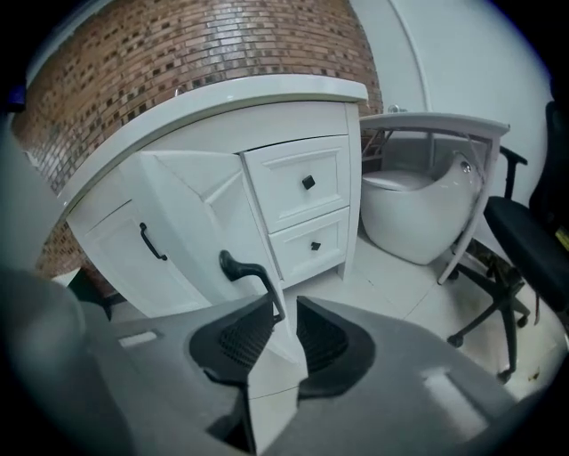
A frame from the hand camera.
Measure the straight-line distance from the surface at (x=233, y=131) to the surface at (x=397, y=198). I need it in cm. 71.4 centimeters
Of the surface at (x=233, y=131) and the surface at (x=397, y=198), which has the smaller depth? the surface at (x=233, y=131)
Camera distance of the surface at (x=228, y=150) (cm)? 25.6 centimeters
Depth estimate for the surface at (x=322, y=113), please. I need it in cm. 27.3 centimeters
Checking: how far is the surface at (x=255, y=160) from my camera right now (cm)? 28.5 centimeters
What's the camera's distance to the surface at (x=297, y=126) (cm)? 27.5 centimeters
